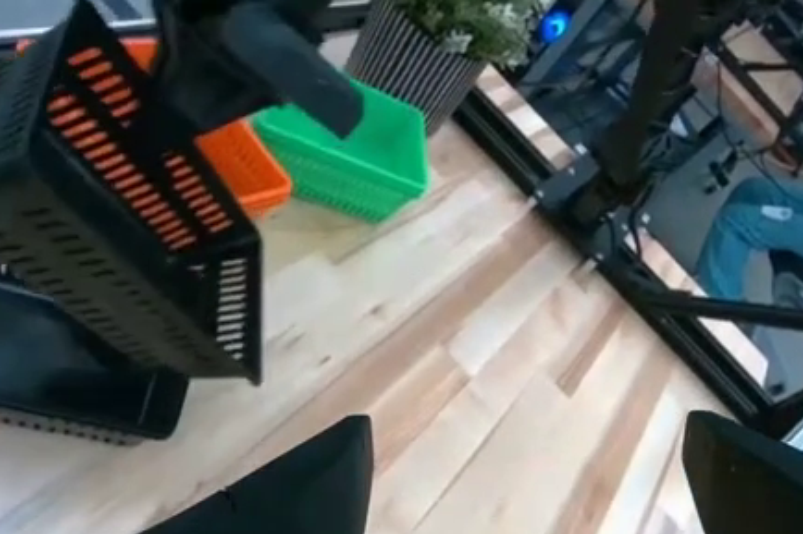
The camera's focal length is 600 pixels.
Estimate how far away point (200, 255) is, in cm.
34.8
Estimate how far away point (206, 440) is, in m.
0.39
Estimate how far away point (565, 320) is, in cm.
69.0
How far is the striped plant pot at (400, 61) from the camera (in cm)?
63.5
